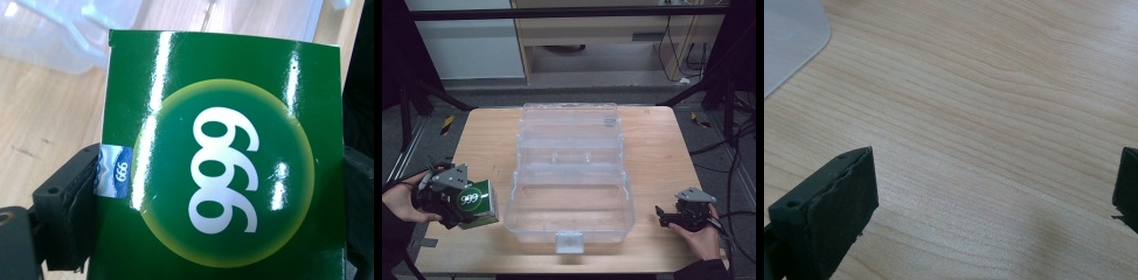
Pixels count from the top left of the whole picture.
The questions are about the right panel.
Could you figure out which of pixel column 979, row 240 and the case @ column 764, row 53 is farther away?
case @ column 764, row 53
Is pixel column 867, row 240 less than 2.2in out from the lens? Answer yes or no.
no
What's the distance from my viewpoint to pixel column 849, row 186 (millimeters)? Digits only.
73
